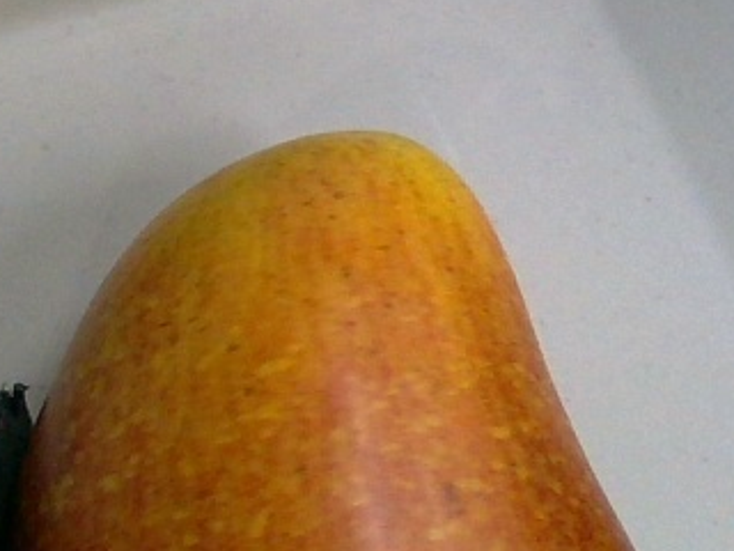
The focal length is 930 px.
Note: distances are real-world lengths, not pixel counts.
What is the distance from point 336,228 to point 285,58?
69mm

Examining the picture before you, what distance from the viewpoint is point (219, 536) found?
0.242 ft

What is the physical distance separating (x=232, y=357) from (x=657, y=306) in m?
0.084

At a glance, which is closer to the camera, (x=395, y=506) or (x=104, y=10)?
(x=395, y=506)

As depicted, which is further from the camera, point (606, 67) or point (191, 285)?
point (606, 67)

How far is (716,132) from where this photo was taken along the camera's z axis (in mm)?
153

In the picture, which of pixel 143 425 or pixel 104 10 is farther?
pixel 104 10

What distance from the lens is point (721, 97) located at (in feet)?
0.509

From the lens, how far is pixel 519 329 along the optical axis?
9.5 cm

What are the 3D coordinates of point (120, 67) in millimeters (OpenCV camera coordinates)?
(-40, -34, 145)

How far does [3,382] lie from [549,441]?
8.1 cm

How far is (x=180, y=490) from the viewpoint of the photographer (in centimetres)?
7.6

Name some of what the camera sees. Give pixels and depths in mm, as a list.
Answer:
- mango (345, 469): 76 mm

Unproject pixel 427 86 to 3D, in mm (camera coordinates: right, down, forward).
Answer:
(10, -31, 150)

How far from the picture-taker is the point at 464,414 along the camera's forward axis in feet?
0.265

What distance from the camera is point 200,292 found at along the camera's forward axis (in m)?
0.085

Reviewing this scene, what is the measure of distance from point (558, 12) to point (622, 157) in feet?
0.092

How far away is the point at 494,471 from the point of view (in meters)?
0.079
